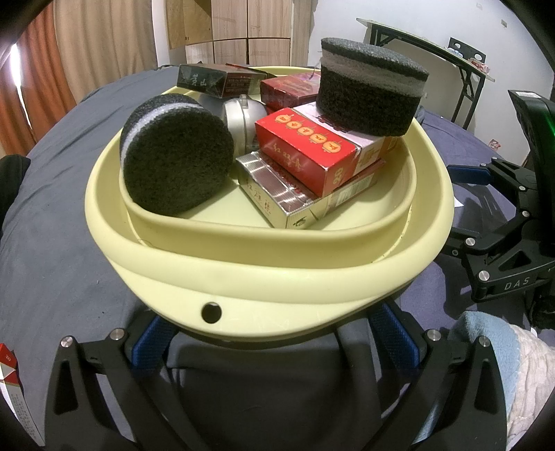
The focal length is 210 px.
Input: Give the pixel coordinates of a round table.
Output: not in view
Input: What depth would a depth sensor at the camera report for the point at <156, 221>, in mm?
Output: 93 mm
